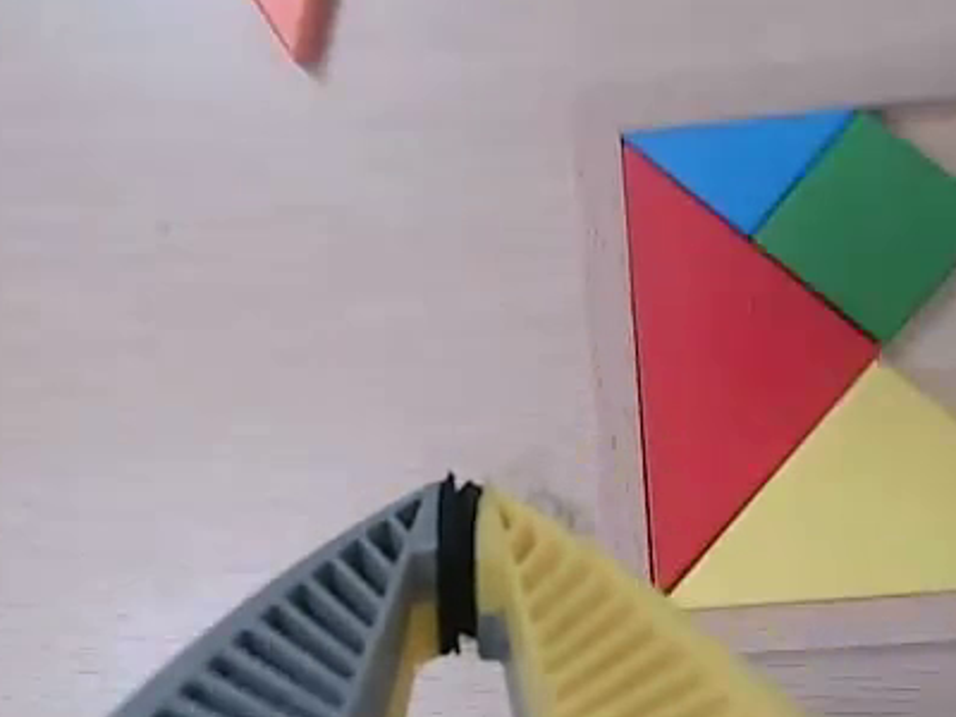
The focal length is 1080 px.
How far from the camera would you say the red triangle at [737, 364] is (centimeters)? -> about 23cm
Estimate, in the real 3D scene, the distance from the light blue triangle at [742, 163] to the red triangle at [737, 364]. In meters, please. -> about 0.04m
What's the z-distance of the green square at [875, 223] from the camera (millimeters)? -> about 227mm
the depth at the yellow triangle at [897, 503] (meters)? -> about 0.23m
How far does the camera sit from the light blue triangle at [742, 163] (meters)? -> about 0.23m
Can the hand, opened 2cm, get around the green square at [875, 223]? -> no
